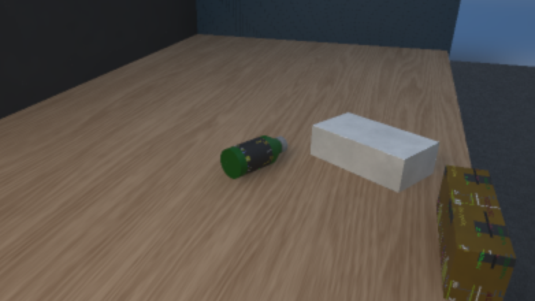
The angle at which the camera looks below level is 25 deg.
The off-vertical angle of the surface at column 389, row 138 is 90 deg.
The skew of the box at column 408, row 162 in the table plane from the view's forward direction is 44 deg.
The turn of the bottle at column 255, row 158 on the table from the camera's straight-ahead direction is 44 deg.
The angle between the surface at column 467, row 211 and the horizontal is 0 deg.
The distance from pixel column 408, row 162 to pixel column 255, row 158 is 9.6 in.
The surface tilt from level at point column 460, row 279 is 90 deg.
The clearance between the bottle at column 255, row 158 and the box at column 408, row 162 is 2.0 in.
